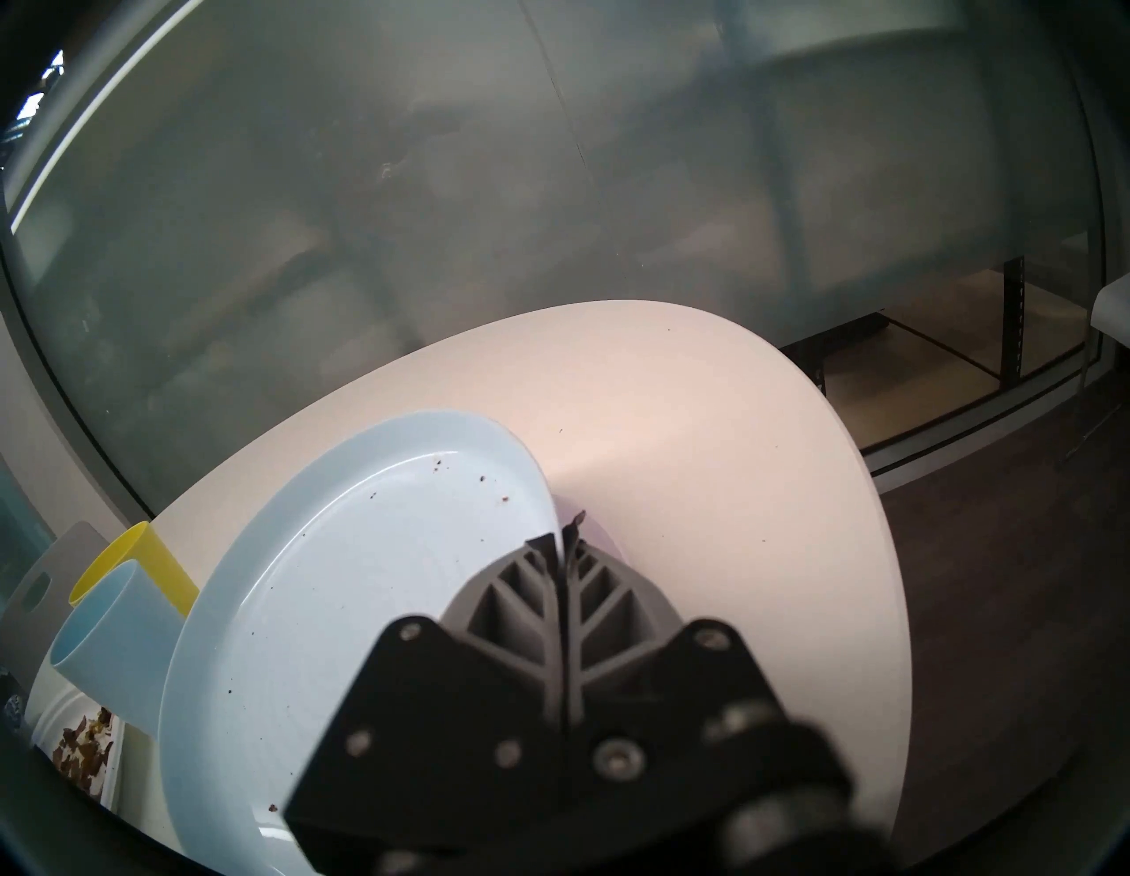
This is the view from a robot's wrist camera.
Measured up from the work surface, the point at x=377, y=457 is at 53 millimetres.
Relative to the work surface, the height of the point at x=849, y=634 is 0 millimetres.
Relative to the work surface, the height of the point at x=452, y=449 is 50 millimetres.
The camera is 138 millimetres above the work surface.
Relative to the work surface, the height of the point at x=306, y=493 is 54 millimetres.
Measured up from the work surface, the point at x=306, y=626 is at 21 millimetres.
